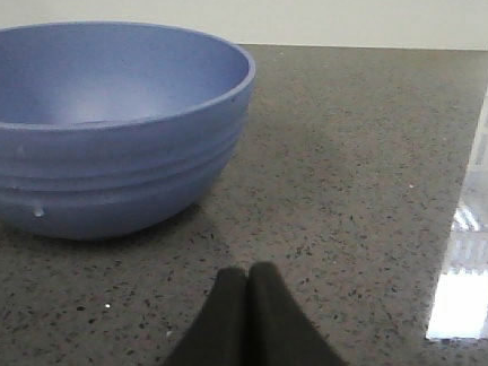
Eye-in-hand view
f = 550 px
How far must I translate sideways so my jaws align with the light blue bowl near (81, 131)?
[A] right: 2 inches [B] left: 2 inches
-> B
How much more forward travel do the fingers need to be level with the light blue bowl? In inches, please. No need to be exact.
-> 3 inches
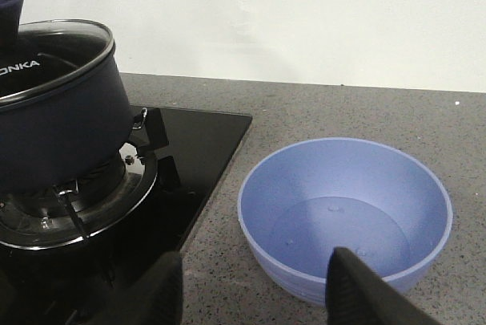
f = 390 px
How far must I translate sideways so my jaws align with the pot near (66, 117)?
[A] right: 6 inches [B] left: 6 inches
-> B
How much more forward travel do the fingers need to be level with the light blue bowl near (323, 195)?
[A] 4 inches [B] 9 inches [C] 6 inches
-> B
